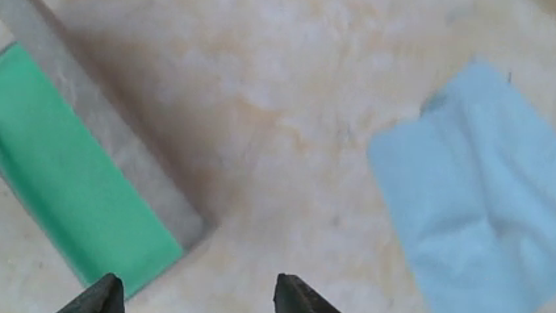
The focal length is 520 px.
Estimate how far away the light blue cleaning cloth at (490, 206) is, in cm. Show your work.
Actual span ~ 13.0 cm
Endpoints: (422, 115), (555, 293)
Span in the image = sqrt((555 - 422)**2 + (293 - 115)**2) = 222 px
Distance = focal length * actual span / span in the image = 520 * 13.0 / 222 = 30.5 cm
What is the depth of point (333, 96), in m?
0.307
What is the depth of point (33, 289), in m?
0.309
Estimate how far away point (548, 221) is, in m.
0.299
